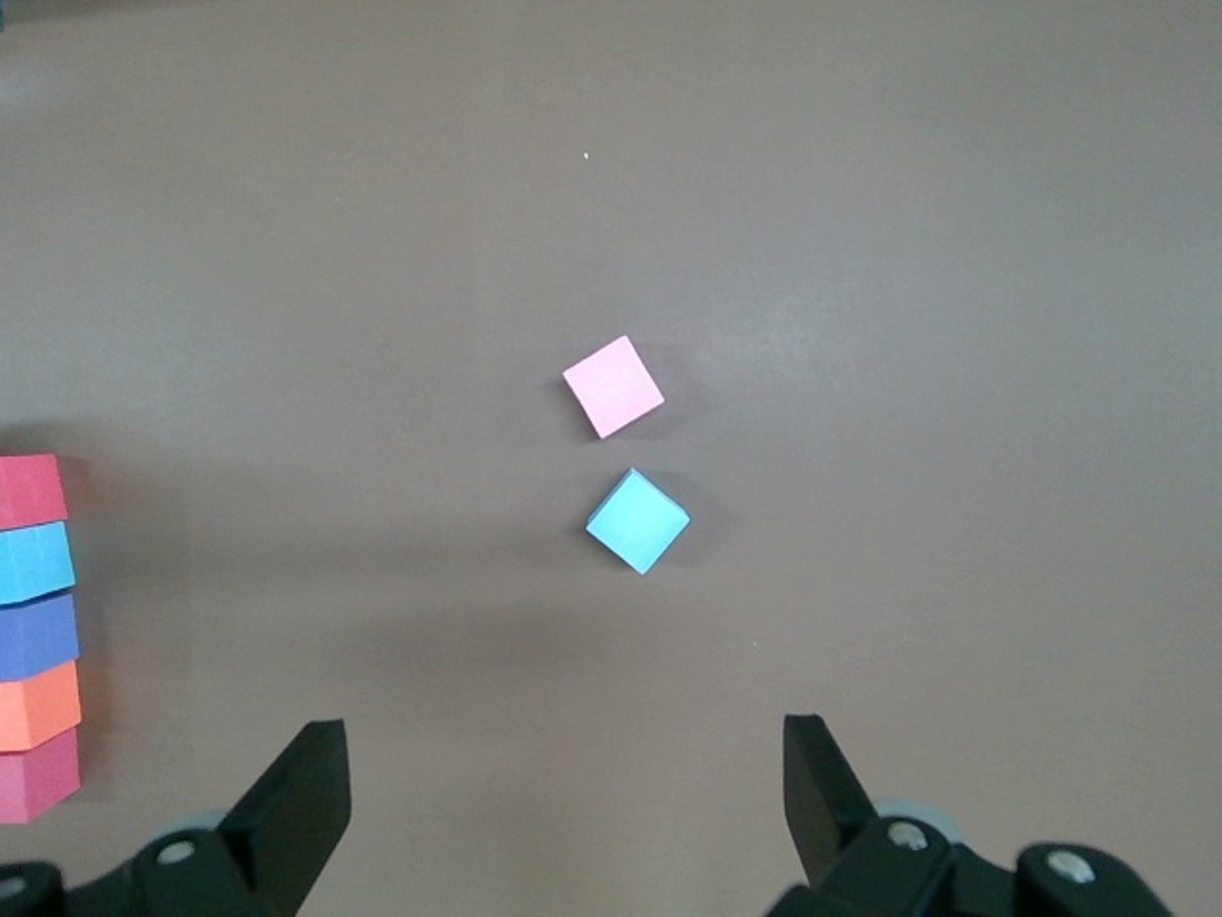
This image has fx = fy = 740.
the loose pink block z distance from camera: 588 mm
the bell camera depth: Bell not found
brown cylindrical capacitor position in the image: Brown cylindrical capacitor not visible
